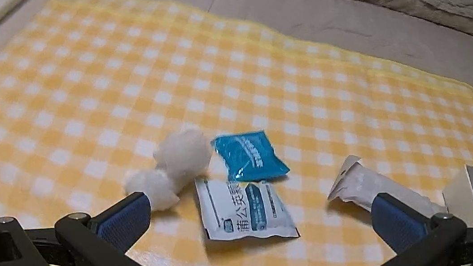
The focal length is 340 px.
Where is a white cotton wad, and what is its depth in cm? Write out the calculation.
Location: (153, 183)
Edges: (141, 170), (159, 210)
Size in the image = √((159 - 141)² + (210 - 170)²) = 44 px
Actual size ≈ 3.6 cm
Depth = focal length · actual size / size in the image = 340 · 3.6 / 44 = 27.8 cm
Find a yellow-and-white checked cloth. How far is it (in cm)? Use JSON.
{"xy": [73, 106], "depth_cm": 32.4}
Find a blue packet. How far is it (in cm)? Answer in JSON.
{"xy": [250, 159], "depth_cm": 32.8}
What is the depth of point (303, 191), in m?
0.34
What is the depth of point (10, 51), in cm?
34.6
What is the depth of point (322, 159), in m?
0.38
